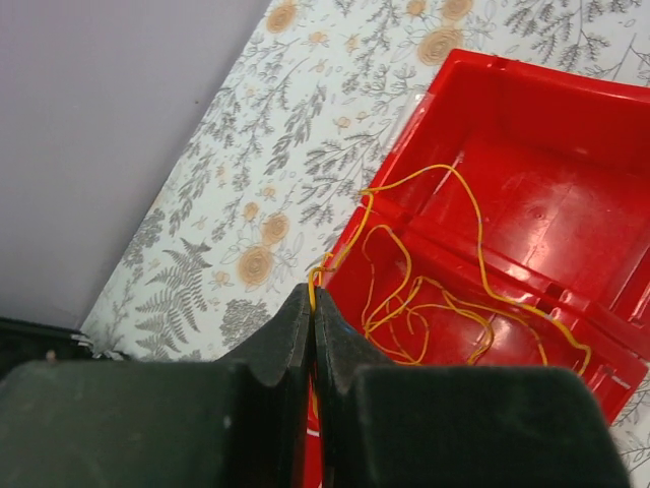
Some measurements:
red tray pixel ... <569, 112>
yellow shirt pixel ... Yellow shirt not visible.
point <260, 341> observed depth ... 9.0 cm.
